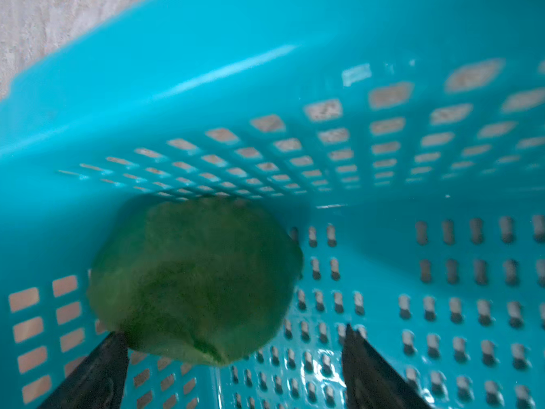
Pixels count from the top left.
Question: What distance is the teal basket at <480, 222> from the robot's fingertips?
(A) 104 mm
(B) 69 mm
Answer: (A)

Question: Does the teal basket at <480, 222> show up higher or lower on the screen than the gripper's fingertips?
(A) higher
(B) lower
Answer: (A)

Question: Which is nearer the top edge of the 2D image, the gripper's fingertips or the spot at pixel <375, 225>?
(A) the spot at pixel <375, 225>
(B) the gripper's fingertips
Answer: (A)

